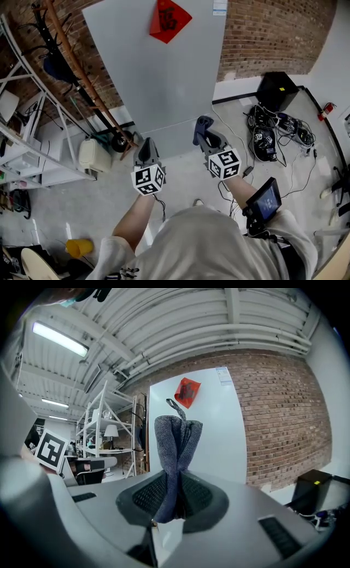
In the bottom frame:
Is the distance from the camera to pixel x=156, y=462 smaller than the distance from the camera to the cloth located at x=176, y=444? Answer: No
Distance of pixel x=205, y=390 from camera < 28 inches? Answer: Yes
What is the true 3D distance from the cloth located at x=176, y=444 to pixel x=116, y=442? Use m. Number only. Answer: 2.04
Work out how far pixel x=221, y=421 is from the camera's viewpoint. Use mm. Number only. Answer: 362
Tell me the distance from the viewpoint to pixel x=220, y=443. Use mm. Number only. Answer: 353
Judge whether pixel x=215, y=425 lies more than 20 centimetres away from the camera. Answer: Yes
